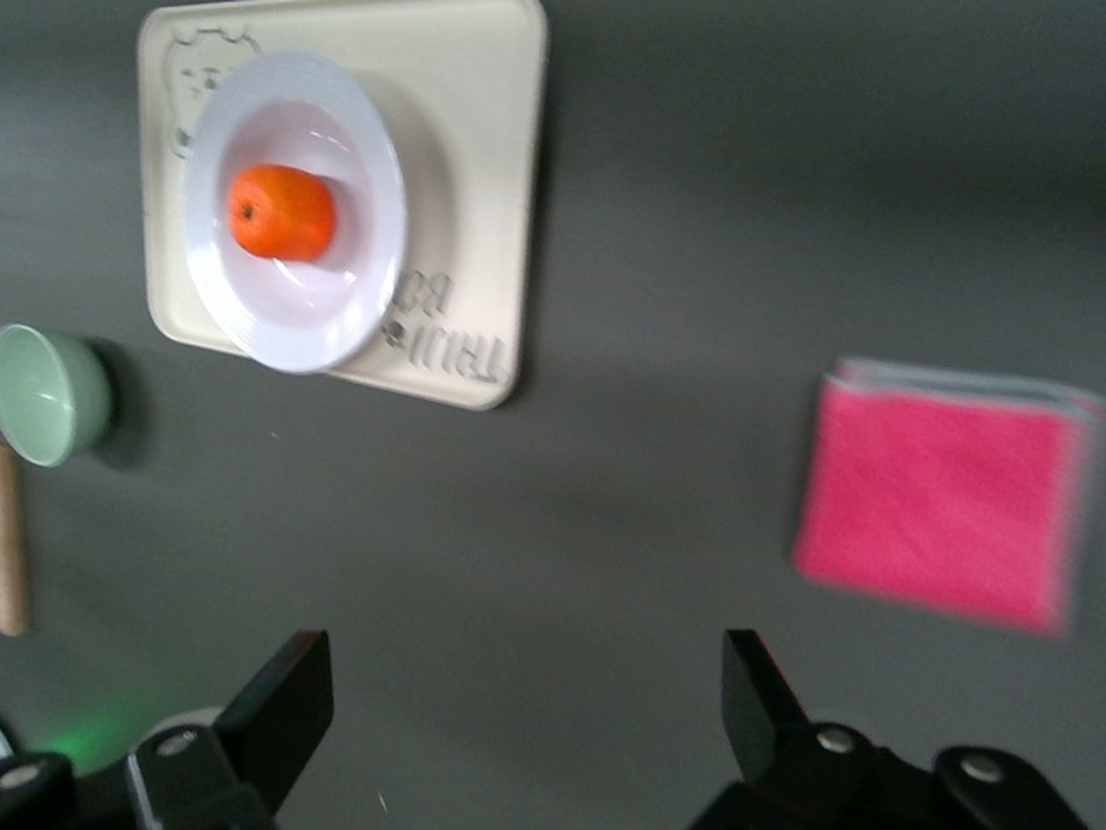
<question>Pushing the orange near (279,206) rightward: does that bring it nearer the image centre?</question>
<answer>yes</answer>
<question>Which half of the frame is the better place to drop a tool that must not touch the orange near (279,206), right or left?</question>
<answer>right</answer>
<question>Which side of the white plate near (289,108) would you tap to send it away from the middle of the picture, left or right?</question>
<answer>right</answer>
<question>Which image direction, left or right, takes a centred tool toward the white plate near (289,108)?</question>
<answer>left</answer>
